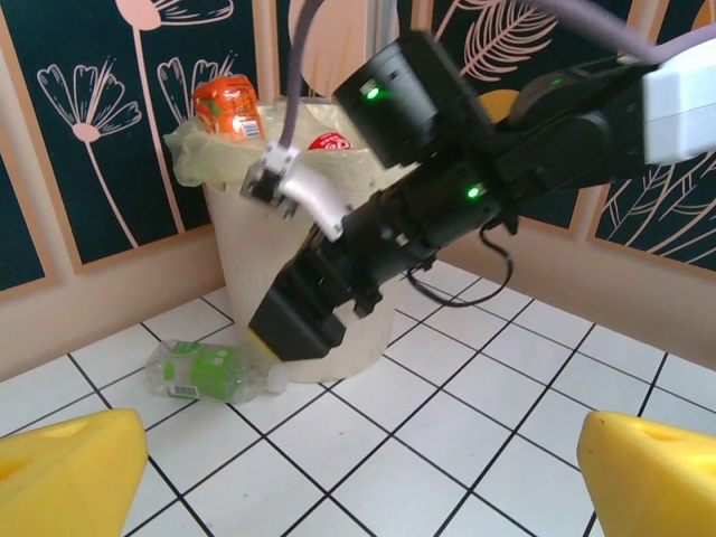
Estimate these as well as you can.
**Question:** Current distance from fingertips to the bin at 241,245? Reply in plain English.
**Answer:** The separation between the fingertips and the bin at 241,245 measures 0.406 metres.

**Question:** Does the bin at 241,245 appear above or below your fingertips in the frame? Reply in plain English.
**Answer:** The bin at 241,245 appears above the fingertips in the frame.

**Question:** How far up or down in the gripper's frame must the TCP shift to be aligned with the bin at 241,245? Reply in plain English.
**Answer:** For the arm to point straight at the bin at 241,245, its up/down shift in the gripper frame is 0.114 metres down.

